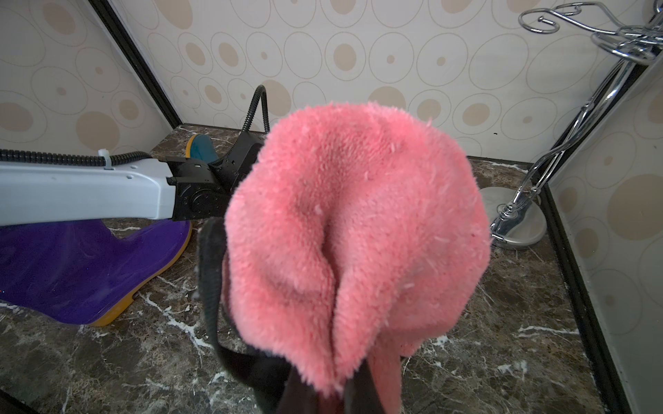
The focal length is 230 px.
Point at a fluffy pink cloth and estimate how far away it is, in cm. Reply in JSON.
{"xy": [357, 222], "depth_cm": 7.4}
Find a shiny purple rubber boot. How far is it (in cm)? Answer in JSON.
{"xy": [74, 272], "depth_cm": 36.8}
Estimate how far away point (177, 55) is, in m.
0.694
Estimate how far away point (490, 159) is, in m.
0.625
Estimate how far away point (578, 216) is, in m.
0.507
